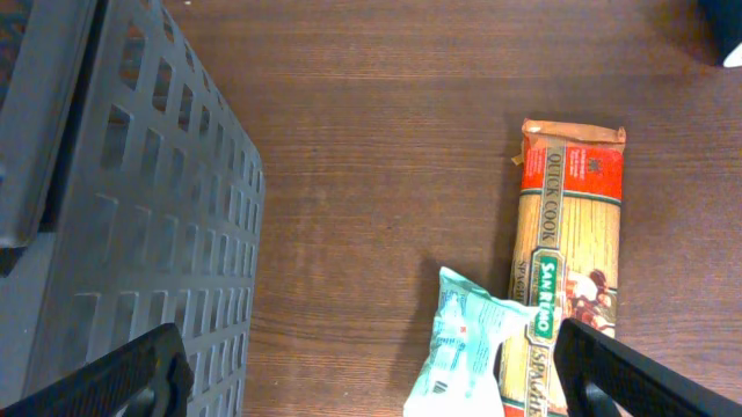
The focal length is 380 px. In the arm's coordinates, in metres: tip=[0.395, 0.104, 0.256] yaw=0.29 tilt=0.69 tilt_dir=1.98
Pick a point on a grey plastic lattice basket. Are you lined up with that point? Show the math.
Grey plastic lattice basket: at (145, 261)
Where the gripper would land if lowered vertically: (400, 310)
Error right in the picture ≈ -0.108 m
Error up in the picture ≈ 0.026 m
Picture right, in the arm's axes = (cos(yaw), sin(yaw)) = (cos(0.29), sin(0.29)) = (0.958, 0.286)
Picture up, in the arm's axes = (-sin(yaw), cos(yaw)) = (-0.286, 0.958)
Move = error right * picture right + error up * picture up = -0.108 * (0.958, 0.286) + 0.026 * (-0.286, 0.958) = (-0.111, -0.006) m
New position = tip + move = (0.395, 0.104) + (-0.111, -0.006) = (0.284, 0.098) m
Distance to move = sqrt((-0.111)^2 + (-0.006)^2) = 0.111 m
Lined up (within 0.02 m)? 0.111 >= 0.02, so no
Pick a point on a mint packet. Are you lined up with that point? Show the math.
Mint packet: at (478, 320)
Where the gripper would land if lowered vertically: (400, 310)
Error right in the picture ≈ 0.065 m
Error up in the picture ≈ -0.007 m
Picture right, in the arm's axes = (cos(yaw), sin(yaw)) = (cos(0.29), sin(0.29)) = (0.958, 0.286)
Picture up, in the arm's axes = (-sin(yaw), cos(yaw)) = (-0.286, 0.958)
Move = error right * picture right + error up * picture up = 0.065 * (0.958, 0.286) + (-0.007) * (-0.286, 0.958) = (0.064, 0.012) m
New position = tip + move = (0.395, 0.104) + (0.064, 0.012) = (0.459, 0.116) m
Distance to move = sqrt(0.064^2 + 0.012^2) = 0.065 m
Lined up (within 0.02 m)? 0.065 >= 0.02, so no
